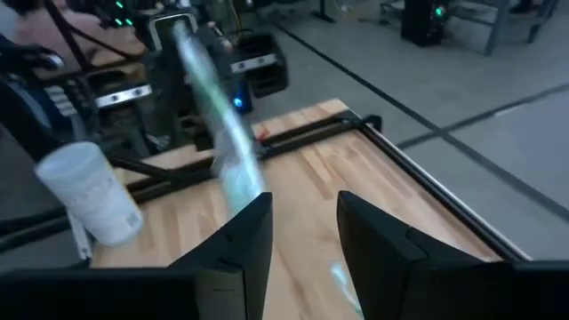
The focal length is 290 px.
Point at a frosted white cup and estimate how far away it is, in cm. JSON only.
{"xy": [74, 170], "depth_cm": 50.6}
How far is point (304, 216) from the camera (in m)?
0.626
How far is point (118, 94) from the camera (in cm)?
26.0
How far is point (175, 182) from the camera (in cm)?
72.6
